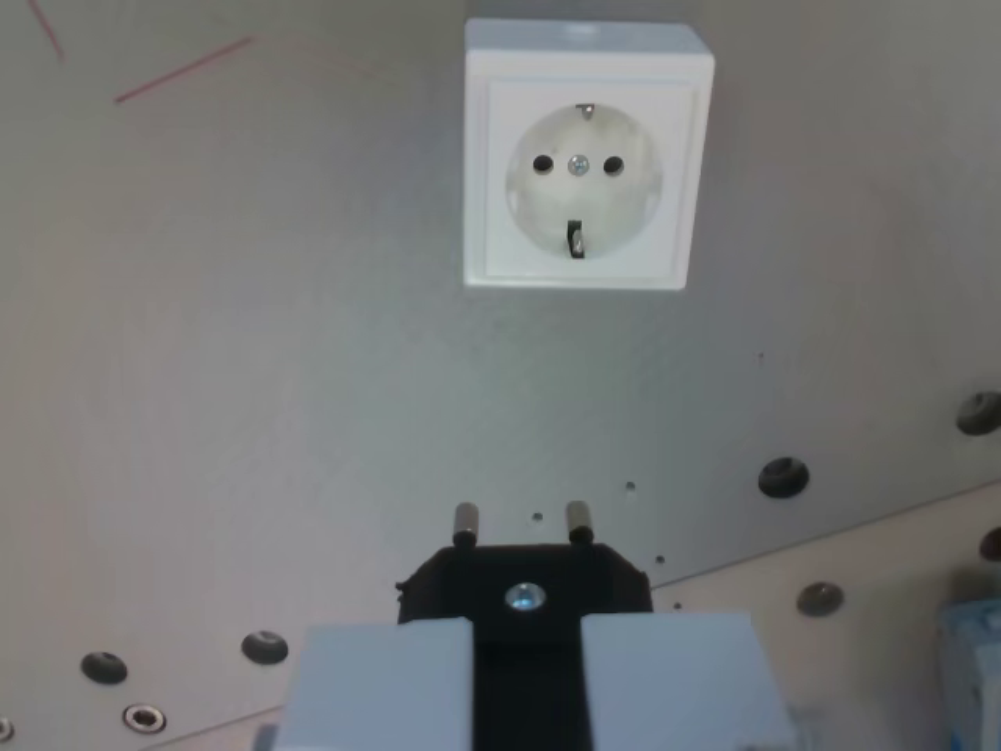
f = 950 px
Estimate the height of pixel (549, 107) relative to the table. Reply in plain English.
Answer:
It's 5.2 centimetres up.
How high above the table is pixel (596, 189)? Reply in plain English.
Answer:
Its height is 3.4 centimetres.
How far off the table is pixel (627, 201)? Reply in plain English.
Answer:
It's 4.0 centimetres up.
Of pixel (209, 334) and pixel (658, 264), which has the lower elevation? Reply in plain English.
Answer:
It's pixel (209, 334).
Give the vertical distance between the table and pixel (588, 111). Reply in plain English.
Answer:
It's 4.8 centimetres up.
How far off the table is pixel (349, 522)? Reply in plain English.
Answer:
It's 0.0 centimetres up.
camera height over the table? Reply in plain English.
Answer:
It's 28.8 centimetres up.
